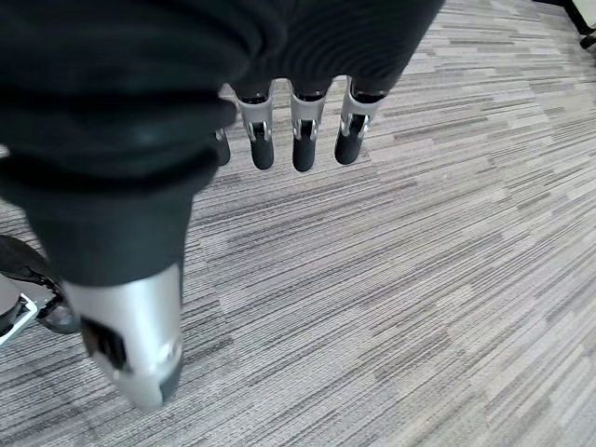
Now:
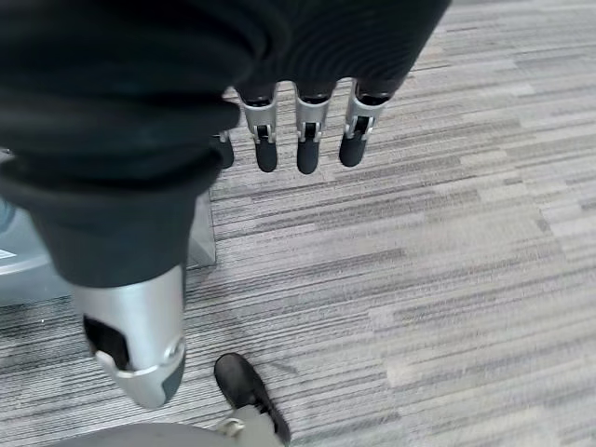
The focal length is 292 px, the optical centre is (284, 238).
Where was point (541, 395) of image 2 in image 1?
[360, 298]
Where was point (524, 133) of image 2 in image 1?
hidden
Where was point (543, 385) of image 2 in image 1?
[361, 289]
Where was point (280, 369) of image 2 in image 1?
hidden
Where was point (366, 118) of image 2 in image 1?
on the gripper
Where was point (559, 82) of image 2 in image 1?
hidden
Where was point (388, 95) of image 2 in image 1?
on the gripper
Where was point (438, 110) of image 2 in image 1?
hidden
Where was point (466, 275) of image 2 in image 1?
[297, 198]
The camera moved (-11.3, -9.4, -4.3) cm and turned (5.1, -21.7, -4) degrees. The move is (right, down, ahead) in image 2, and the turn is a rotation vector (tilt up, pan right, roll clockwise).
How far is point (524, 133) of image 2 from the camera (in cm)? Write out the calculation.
In image 1: hidden, so can't triangulate
Depth by eye ≈ 70.4 cm
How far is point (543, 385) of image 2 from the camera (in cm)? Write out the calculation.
In image 1: (361, 289)
Lens distortion: small
With the camera's turn undone = (361, 289) rotated by (-5.1, 21.7, 4) degrees = (498, 341)
Shift in x = 498 − 543 = -45 px
Pixels from centre = 498 − 284 = 214 px
Depth = (focal length × move right − pixels from centre × move ahead) / shift = (292 × (-11.3) − 214 × (-4.3)) / (-45) = (-3299.6 − (-920.2)) / (-45) = -2379.4 / (-45) = 52.9 cm
